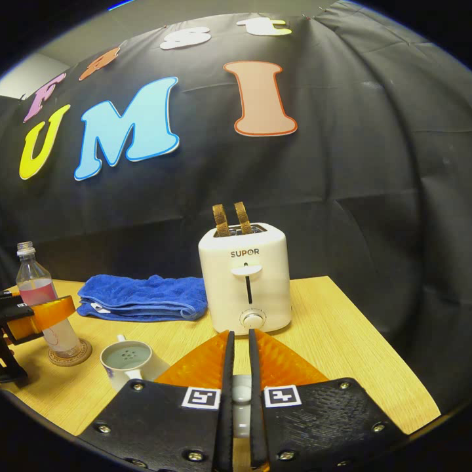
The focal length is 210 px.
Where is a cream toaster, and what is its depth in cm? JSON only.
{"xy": [245, 267], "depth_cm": 25.9}
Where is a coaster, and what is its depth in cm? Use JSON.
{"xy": [88, 346], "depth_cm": 22.8}
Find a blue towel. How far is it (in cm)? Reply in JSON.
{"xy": [120, 299], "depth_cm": 37.9}
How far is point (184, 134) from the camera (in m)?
0.440
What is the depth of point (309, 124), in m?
0.442
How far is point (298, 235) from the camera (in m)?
0.487
